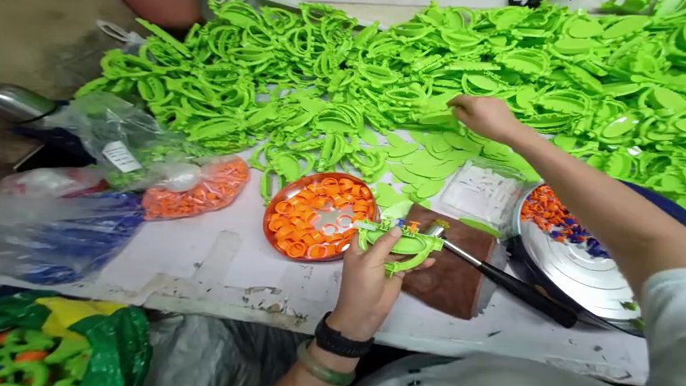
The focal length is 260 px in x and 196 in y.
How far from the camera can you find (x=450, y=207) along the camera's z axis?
1.344ft

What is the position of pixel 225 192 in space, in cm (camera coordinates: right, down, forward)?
(-19.0, -0.6, 47.5)

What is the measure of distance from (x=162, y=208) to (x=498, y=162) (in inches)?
22.10

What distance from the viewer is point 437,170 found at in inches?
17.58

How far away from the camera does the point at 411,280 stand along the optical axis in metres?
0.359

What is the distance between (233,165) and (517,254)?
0.503 m

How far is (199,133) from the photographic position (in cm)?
53.0

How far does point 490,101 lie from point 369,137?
0.249 metres

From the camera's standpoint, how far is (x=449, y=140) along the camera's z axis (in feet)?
1.554

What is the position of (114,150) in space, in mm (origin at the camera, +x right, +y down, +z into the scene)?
(-348, -94, 463)

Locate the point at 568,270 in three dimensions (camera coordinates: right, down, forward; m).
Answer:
(0.339, 0.157, 0.356)

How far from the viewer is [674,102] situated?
0.315m

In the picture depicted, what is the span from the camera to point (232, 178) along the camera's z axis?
1.609ft

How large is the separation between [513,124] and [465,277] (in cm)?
28.2

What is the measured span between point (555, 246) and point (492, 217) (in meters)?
0.110

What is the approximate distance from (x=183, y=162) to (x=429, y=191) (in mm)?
416

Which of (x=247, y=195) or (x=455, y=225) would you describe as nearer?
(x=455, y=225)

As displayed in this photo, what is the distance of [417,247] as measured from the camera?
30.5 cm

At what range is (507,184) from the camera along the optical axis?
40.6cm

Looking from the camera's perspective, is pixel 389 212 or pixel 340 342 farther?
pixel 389 212

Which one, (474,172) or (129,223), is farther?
(129,223)
